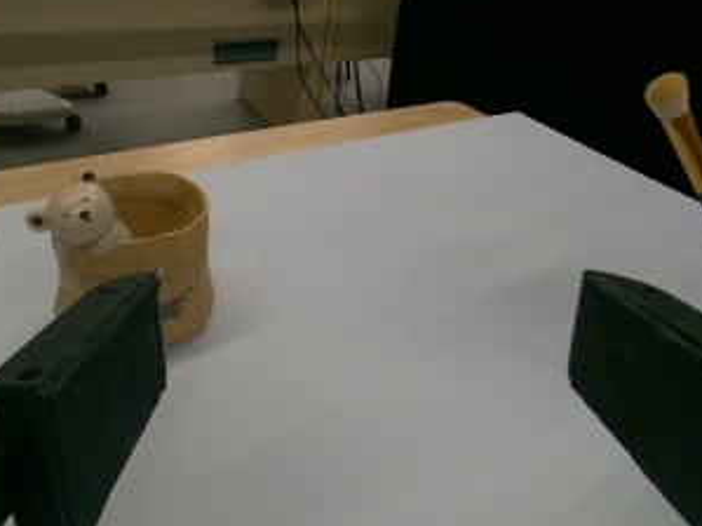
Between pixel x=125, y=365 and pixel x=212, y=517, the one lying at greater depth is pixel x=212, y=517.
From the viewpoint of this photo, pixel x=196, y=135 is 1.8 metres away.
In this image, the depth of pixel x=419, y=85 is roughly 1.5 metres.
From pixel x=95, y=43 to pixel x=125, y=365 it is 1.4 metres.
